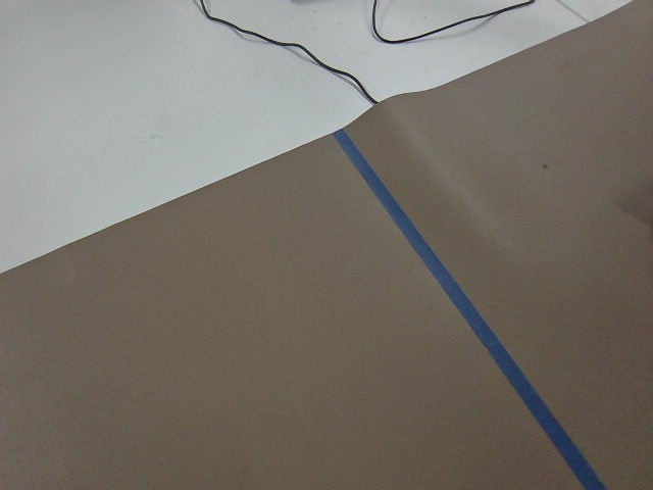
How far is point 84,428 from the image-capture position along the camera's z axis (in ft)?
0.970

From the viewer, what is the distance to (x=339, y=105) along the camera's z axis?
1.867ft

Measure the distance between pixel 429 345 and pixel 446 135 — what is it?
0.181m

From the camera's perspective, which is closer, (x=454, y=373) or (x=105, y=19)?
(x=454, y=373)

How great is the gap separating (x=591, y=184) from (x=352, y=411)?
0.799ft

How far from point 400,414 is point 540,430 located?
0.079 meters

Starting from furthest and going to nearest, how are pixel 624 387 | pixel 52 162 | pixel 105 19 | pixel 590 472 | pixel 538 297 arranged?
pixel 105 19
pixel 52 162
pixel 538 297
pixel 624 387
pixel 590 472

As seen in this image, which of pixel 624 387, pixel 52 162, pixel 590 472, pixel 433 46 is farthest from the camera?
pixel 433 46

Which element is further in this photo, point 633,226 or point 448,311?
point 633,226

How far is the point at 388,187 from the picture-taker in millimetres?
368

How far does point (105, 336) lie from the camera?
326 millimetres

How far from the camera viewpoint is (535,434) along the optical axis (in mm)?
270

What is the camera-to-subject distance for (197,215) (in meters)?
0.371

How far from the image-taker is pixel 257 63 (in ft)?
2.040

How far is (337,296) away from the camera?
0.326 metres

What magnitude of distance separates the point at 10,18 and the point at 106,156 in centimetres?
36.9

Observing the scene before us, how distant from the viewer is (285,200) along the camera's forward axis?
371 mm

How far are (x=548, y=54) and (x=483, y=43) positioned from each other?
19.9cm

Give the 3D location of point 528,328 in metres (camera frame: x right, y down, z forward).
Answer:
(0.128, 0.051, 0.302)

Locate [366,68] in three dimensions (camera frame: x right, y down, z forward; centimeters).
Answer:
(5.0, -22.6, 59.9)

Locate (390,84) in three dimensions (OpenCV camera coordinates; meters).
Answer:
(0.077, -0.200, 0.581)

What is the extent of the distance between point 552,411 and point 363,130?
251mm

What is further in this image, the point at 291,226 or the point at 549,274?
the point at 291,226
